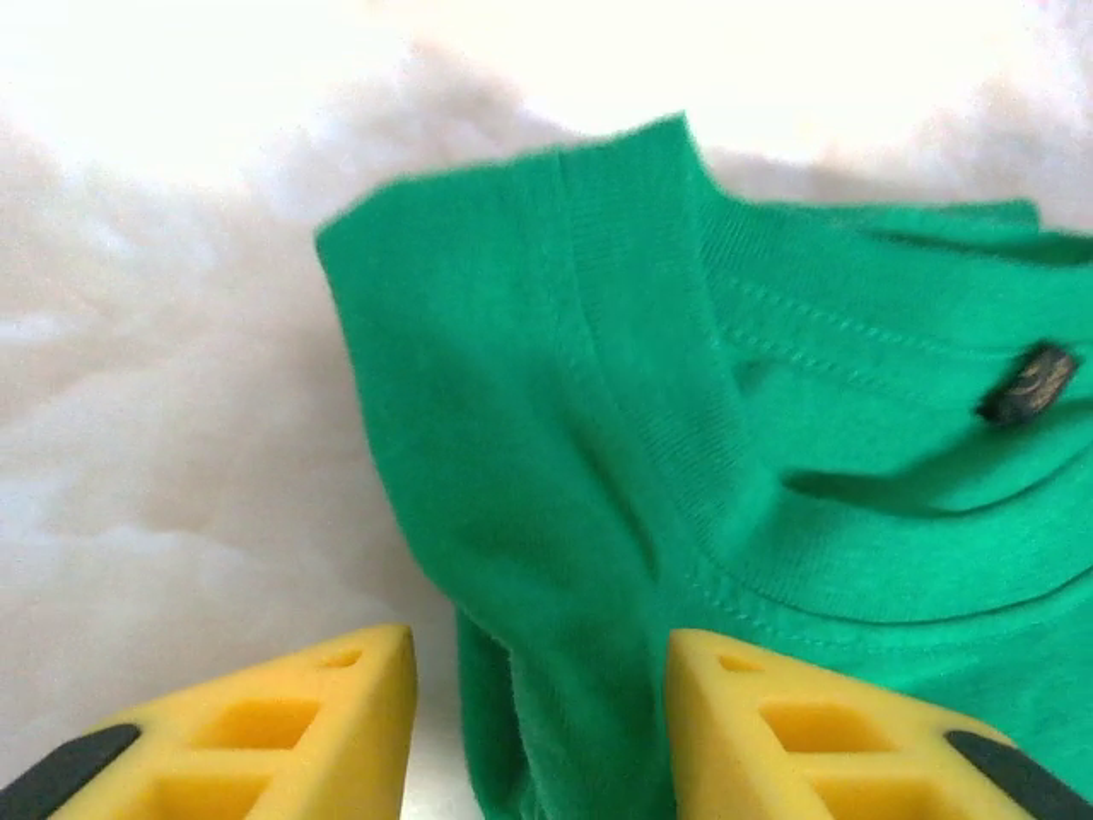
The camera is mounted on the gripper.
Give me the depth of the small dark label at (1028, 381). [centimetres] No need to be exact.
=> about 12 cm
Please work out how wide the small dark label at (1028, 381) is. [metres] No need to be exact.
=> about 0.01 m
